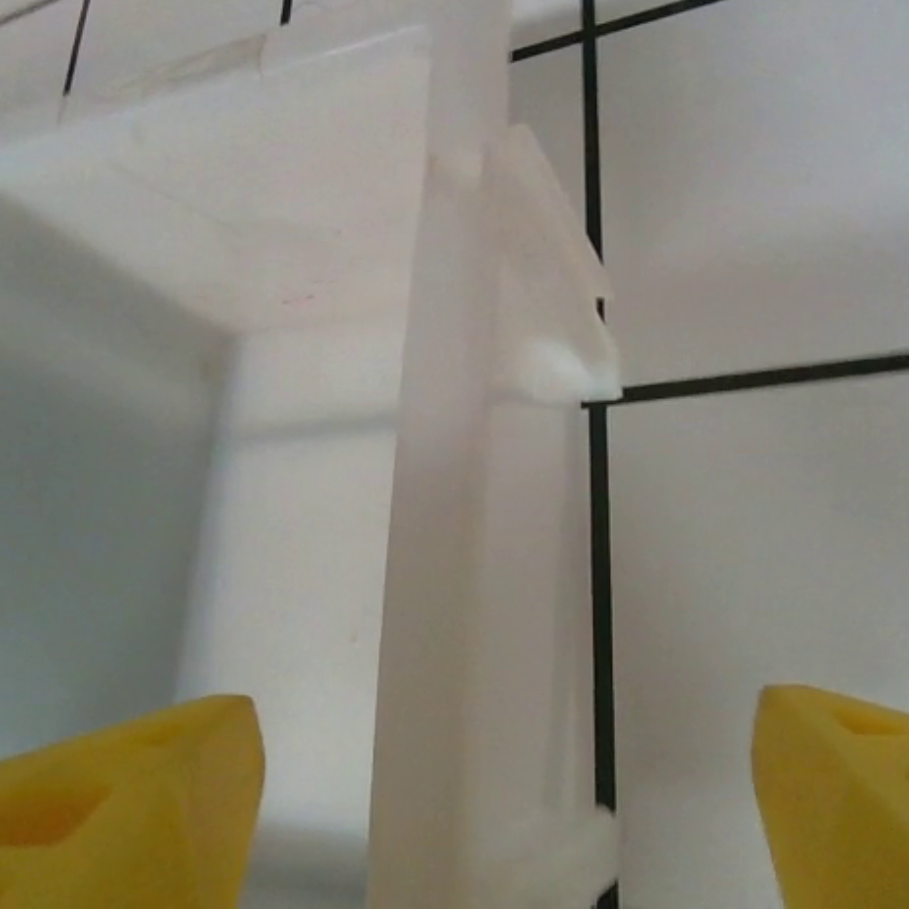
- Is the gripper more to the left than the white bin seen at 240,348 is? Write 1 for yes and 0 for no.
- 0
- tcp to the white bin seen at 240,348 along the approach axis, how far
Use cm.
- Approx. 13.1 cm
